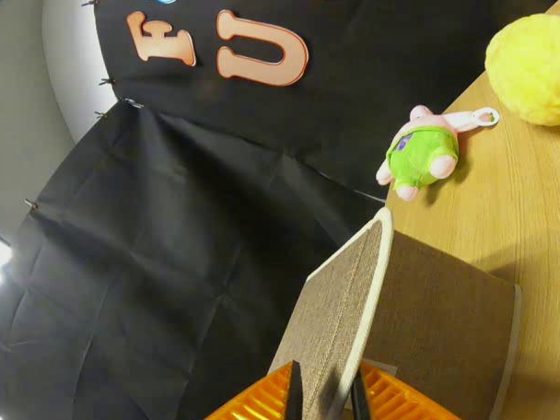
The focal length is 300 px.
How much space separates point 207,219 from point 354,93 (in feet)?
2.281

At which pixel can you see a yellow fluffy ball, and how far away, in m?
[546, 69], 0.162 m

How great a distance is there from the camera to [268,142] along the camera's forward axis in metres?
1.211

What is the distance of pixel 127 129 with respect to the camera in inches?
51.94

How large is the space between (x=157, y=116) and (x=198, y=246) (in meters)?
0.790

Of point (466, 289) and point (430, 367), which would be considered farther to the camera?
point (466, 289)

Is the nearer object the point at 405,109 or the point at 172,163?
the point at 405,109

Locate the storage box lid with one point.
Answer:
(337, 301)

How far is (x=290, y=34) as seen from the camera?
706mm

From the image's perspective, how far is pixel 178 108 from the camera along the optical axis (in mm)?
1271

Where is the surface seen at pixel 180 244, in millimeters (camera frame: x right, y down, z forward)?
(-361, 133, 1037)

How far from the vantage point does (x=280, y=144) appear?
1.186 m

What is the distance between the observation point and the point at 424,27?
512 mm

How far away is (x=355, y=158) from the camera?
106.2 centimetres

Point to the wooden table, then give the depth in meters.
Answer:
(535, 172), 0.256 meters

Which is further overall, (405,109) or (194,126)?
(194,126)

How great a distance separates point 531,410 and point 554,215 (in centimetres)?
21.3

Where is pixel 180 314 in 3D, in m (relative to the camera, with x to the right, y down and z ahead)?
(-0.345, 0.386, 0.916)

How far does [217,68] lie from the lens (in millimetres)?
948

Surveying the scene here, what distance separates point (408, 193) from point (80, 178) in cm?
134.2
